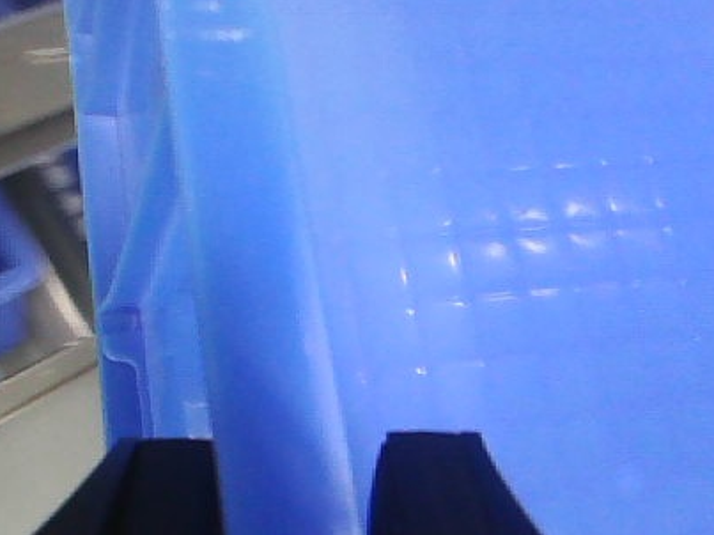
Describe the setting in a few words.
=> blurry indoor area with a pale gray surface
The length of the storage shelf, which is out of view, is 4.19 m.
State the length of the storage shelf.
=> 4.19 m
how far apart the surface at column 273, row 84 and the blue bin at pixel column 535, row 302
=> 20.5 cm.
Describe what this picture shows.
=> A close-up of a shiny blue plastic container with a grid pattern fills most of the view, with two dark gripper fingers at the bottom edge and a blurry gray background on the left.
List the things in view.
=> blue plastic container, dark gripper fingers, blurry background items
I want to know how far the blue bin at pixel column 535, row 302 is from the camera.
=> 30.1 cm.
